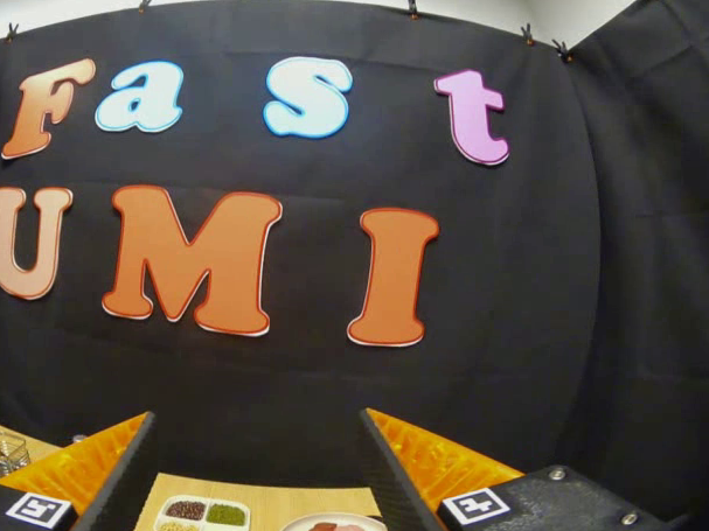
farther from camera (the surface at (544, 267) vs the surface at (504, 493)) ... surface at (544, 267)
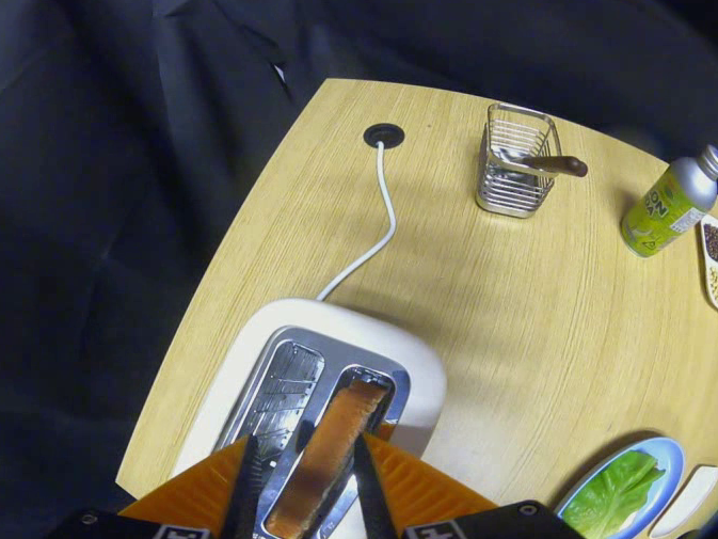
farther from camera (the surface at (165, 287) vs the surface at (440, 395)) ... surface at (165, 287)
